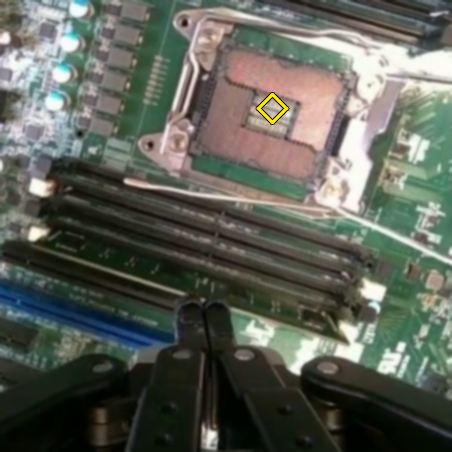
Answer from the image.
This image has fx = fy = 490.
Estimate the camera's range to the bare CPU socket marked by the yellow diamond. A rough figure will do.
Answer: 21 centimeters
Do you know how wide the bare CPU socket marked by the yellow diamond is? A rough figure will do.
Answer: 6 centimeters
